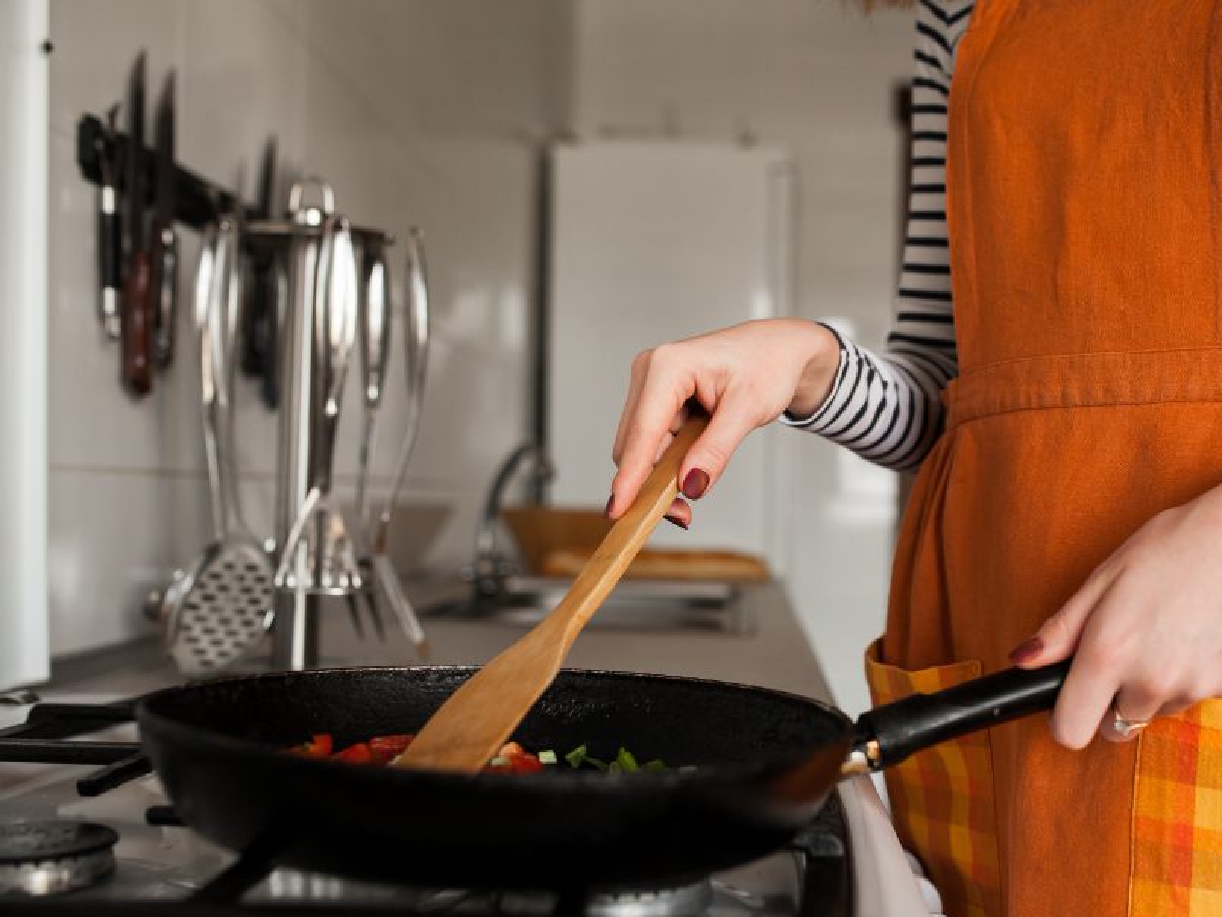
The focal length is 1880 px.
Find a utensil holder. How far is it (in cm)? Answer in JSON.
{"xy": [304, 412], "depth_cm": 135.8}
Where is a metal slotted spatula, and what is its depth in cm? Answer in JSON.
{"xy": [233, 550], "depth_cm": 135.1}
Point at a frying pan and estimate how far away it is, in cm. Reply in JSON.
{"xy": [547, 808], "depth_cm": 75.9}
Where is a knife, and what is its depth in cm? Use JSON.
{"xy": [137, 251], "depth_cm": 138.3}
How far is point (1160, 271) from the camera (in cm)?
107.2
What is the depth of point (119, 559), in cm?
142.2
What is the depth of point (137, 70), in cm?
139.1
